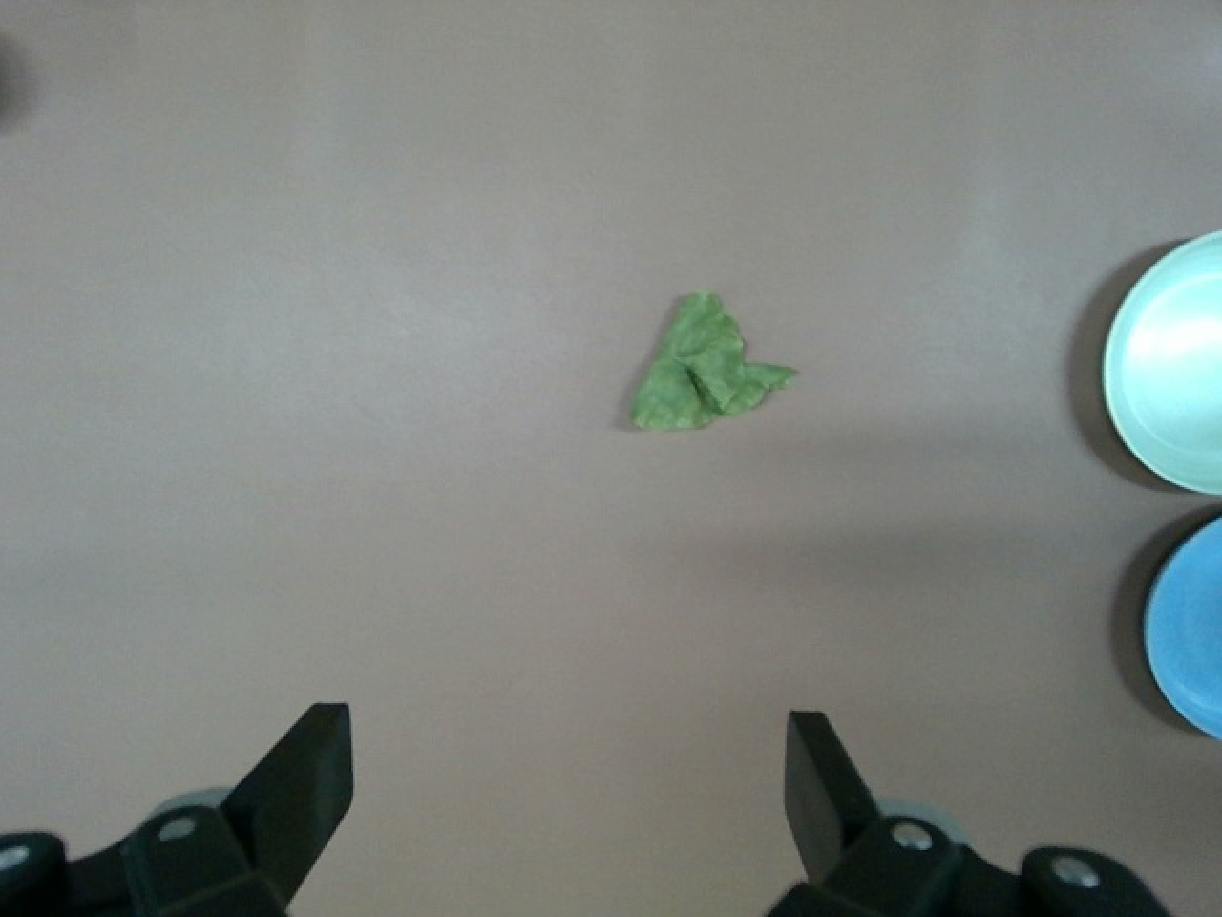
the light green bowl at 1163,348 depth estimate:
22.4 inches
